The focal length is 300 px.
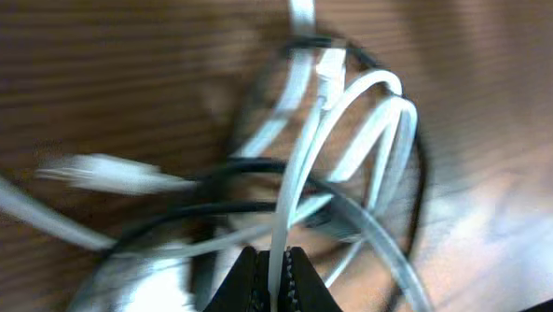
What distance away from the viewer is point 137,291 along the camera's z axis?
97 millimetres

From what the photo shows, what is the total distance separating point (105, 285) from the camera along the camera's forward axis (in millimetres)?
92

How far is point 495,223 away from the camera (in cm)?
22.6

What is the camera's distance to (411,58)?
0.148 m

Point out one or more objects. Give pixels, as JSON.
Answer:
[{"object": "white cable", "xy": [294, 184]}]

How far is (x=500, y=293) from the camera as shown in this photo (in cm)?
25.1

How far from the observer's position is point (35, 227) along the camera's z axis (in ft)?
0.263

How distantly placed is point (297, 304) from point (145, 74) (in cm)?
7.4

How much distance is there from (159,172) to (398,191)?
0.120 meters

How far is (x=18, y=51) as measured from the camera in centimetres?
7.3

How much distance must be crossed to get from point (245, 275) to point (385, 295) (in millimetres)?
126

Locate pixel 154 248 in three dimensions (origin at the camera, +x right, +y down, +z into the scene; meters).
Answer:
(-0.040, 0.030, 0.098)

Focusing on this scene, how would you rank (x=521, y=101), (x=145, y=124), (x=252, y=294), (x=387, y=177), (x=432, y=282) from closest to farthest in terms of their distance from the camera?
(x=252, y=294)
(x=145, y=124)
(x=387, y=177)
(x=432, y=282)
(x=521, y=101)

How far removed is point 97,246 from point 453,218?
19.6 cm

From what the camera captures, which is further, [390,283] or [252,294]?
[390,283]

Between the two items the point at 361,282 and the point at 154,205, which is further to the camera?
the point at 361,282

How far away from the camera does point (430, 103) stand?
161 millimetres

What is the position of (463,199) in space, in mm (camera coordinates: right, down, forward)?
(120, 28, 195)
